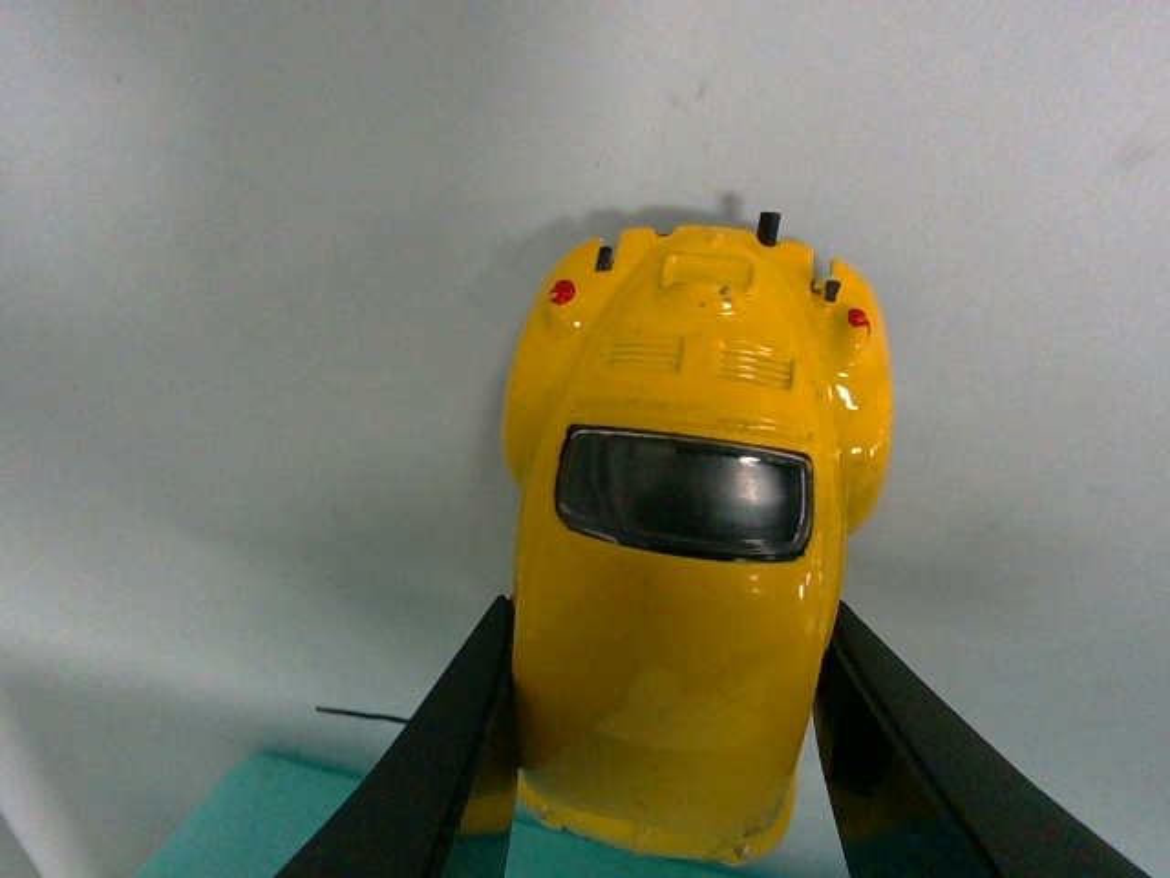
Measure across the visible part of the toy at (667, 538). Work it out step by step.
Physical size ≈ 3.5 cm
Edge pixels: (518, 538), (845, 538)
Size in pixels = 845 - 518 = 327 px
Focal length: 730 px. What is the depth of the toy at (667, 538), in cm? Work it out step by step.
Depth = focal length × physical size / size in pixels = 730 × 3.5 / 327 = 7.8 cm
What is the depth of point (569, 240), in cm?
10.2
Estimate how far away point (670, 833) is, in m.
0.09
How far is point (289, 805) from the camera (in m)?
0.15
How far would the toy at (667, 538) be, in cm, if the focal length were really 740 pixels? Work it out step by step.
Depth = focal length × physical size / size in pixels = 740 × 3.5 / 327 = 7.9 cm
